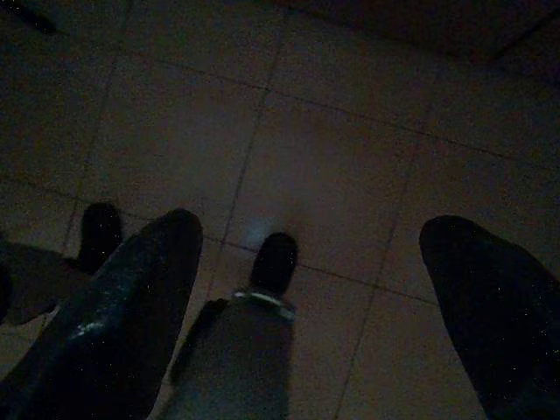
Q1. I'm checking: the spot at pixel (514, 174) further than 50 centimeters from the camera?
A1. yes

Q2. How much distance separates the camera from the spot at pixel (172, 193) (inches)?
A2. 26.7

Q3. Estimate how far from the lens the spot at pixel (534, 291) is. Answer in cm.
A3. 6.3

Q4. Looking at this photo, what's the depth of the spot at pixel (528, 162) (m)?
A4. 0.631

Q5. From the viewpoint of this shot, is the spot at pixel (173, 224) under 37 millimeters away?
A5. no

